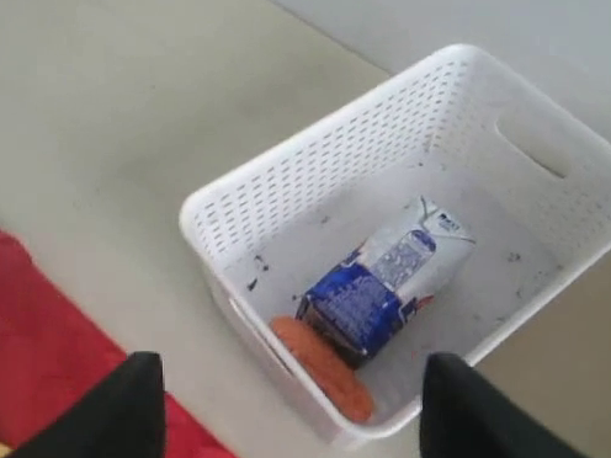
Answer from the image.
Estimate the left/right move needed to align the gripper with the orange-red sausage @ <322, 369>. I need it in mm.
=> About 17mm to the right.
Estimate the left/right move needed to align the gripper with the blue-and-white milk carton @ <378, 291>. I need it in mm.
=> About 46mm to the right.
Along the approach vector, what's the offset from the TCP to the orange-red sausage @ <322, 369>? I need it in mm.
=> About 172mm, forward only.
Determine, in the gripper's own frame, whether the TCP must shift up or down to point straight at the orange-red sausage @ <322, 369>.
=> Shift down.
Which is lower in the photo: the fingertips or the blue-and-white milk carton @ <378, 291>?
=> In the photo, the fingertips appear lower than the blue-and-white milk carton @ <378, 291>.
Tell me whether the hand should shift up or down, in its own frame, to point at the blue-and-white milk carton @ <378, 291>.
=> Move down.
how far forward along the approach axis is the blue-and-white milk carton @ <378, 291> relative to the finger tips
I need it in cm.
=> About 18.5cm along the axis.
